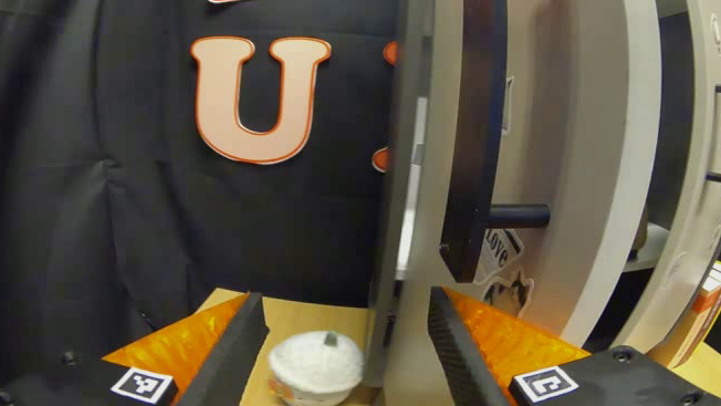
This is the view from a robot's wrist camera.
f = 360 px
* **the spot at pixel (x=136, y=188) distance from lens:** 0.815 m
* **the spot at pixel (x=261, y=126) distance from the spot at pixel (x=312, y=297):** 0.529 m
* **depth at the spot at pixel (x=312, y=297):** 0.939 m
